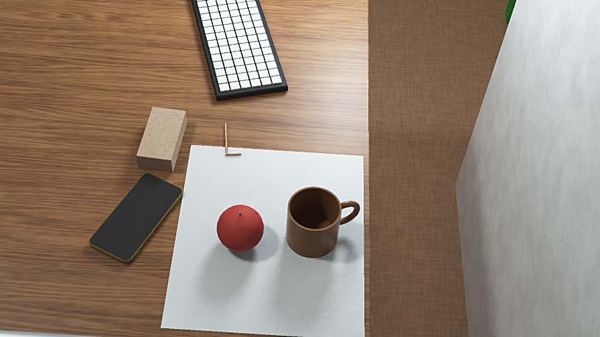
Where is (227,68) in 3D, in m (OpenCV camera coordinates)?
(-0.132, -0.181, 1.462)

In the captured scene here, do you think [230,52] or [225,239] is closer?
[225,239]

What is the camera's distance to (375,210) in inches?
86.45

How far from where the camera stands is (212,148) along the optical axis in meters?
1.366

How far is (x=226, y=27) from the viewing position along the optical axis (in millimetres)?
1531

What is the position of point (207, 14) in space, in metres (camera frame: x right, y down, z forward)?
(-0.177, -0.297, 1.550)

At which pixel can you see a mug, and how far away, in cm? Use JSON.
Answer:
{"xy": [315, 216], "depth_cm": 128.4}

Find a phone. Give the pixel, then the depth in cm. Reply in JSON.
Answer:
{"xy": [136, 218], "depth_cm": 126.0}

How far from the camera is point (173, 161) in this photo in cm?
132.0

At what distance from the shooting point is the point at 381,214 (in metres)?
2.187

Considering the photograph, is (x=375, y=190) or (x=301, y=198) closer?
(x=301, y=198)

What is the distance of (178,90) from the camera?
1446 millimetres

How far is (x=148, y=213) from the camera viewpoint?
4.155 ft

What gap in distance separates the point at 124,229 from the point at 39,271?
0.139m

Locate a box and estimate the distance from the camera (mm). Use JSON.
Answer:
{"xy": [161, 140], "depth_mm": 1329}

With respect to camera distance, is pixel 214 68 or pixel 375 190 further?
pixel 375 190

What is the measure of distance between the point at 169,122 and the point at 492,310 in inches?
33.69

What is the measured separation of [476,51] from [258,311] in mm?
1666

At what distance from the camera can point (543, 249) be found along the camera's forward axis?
1445 millimetres

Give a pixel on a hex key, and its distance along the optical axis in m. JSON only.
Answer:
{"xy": [226, 143], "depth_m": 1.369}

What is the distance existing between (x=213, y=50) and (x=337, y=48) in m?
0.235
